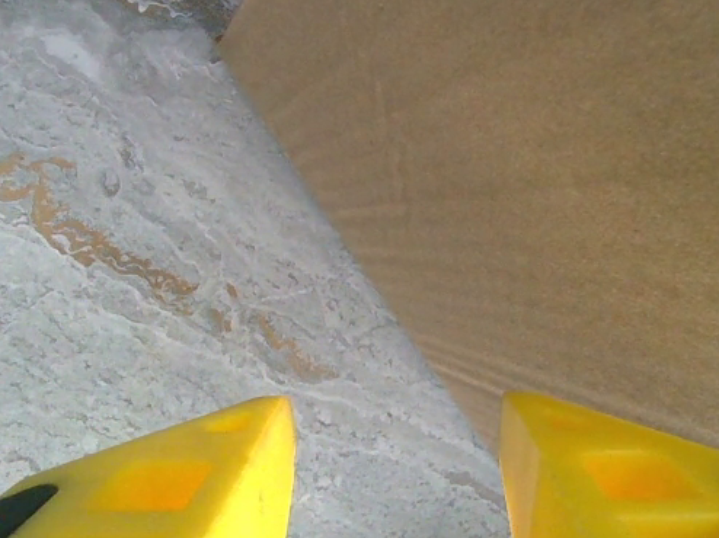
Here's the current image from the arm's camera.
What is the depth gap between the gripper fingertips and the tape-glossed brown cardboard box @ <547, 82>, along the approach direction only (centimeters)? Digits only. 1.1
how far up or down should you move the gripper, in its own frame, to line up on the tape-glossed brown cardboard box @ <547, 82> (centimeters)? 5.3 up
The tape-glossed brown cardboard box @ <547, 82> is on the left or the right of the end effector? right
